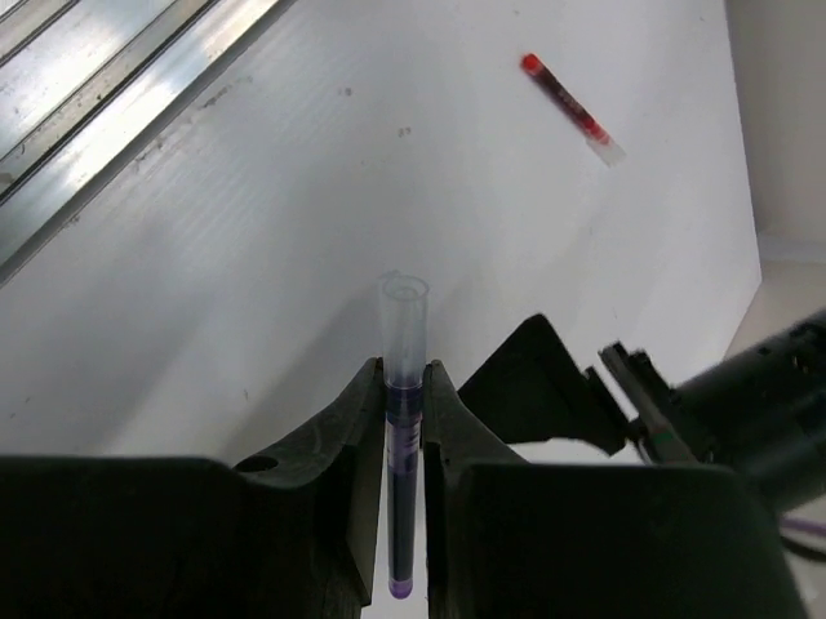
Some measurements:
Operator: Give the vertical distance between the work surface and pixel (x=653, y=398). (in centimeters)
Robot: 16.4 cm
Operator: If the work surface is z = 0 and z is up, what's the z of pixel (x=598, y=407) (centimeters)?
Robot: 12.5 cm
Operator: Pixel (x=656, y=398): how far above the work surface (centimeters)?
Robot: 16.5 cm
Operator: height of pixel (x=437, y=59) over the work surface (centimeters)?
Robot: 0.0 cm
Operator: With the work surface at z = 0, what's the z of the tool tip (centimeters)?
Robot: 12.6 cm
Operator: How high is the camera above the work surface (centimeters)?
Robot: 23.4 cm
